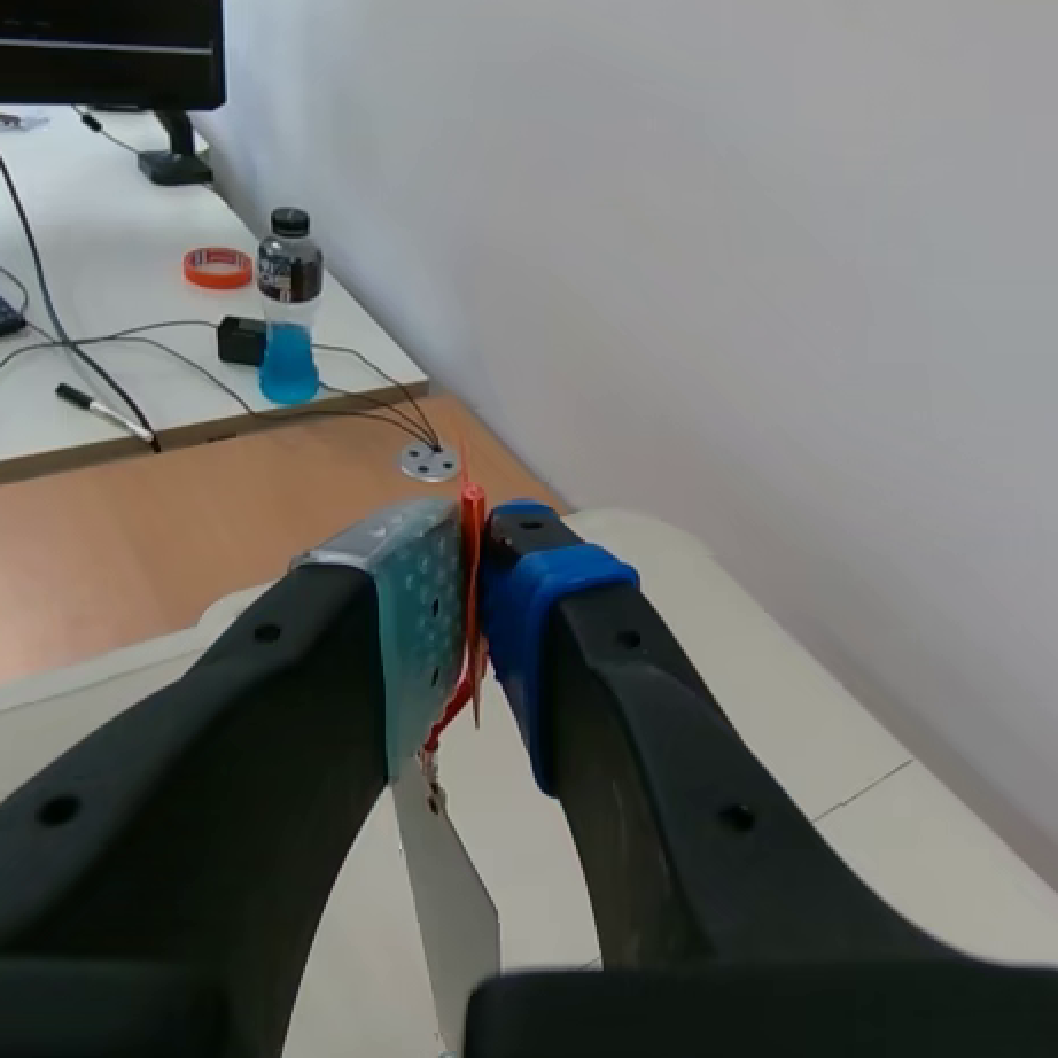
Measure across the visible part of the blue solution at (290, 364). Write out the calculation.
True span ≈ 9.5 cm
Edge pixels: (290, 324), (290, 405)
Span in the image = 405 − 324 = 81 px
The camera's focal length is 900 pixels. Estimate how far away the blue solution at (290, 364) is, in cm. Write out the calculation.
Distance from the camera = focal length × true span / span in the image = 900 × 9.5 / 81 = 105.6 cm
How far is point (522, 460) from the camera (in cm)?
107.4
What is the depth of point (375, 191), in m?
1.201
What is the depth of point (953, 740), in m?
0.687
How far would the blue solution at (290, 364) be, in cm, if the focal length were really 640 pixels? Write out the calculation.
Distance from the camera = focal length × true span / span in the image = 640 × 9.5 / 81 = 75.1 cm
